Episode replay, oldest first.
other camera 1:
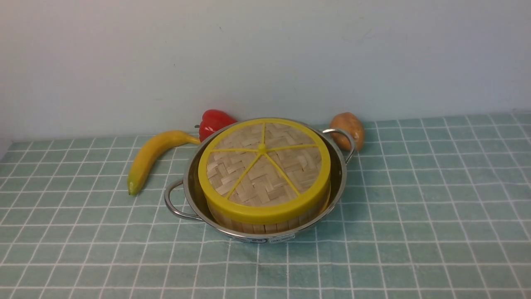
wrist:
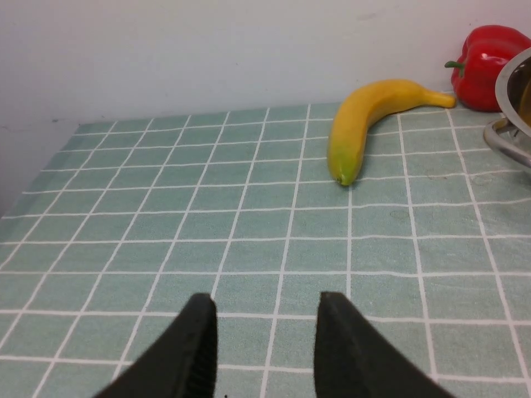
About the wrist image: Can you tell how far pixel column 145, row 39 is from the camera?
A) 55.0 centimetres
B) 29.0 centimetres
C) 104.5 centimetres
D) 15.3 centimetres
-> A)
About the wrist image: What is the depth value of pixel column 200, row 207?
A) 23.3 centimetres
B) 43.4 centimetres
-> B)
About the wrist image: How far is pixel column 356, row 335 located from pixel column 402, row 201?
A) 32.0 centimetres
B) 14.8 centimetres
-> A)
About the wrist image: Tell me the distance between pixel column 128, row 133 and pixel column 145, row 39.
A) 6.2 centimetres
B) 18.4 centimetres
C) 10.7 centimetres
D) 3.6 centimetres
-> C)
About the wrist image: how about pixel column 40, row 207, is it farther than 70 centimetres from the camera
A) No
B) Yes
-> A)
